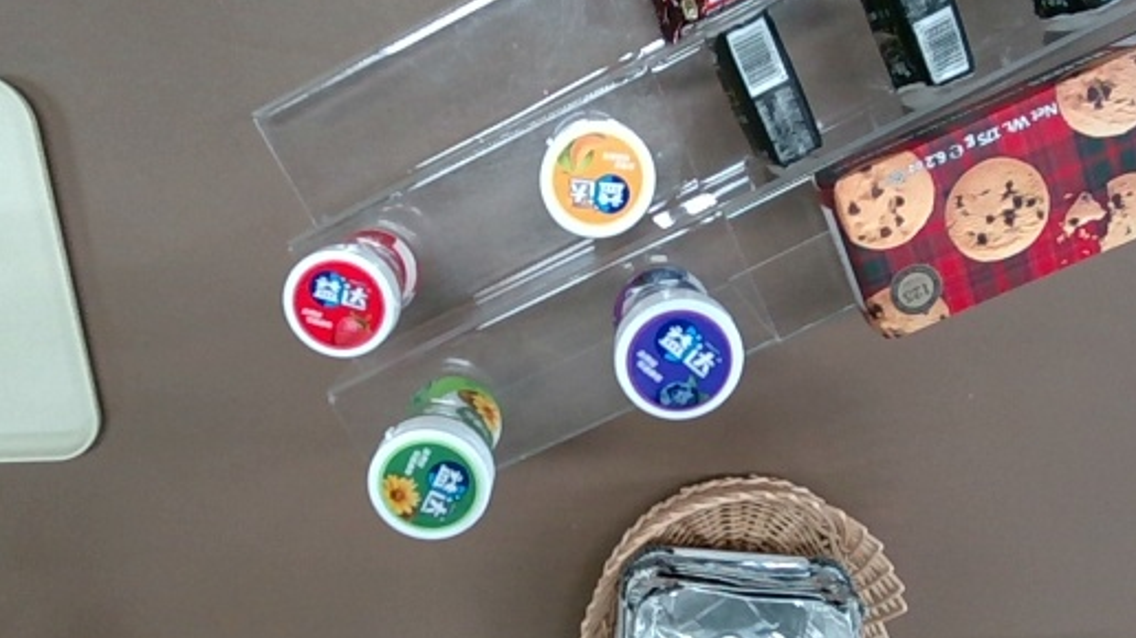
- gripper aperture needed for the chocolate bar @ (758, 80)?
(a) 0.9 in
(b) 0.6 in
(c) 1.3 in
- (c) 1.3 in
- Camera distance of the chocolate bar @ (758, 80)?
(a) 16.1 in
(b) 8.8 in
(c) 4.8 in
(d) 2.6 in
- (a) 16.1 in
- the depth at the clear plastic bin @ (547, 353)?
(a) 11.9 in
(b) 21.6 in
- (b) 21.6 in
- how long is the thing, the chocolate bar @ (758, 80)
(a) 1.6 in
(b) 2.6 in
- (b) 2.6 in
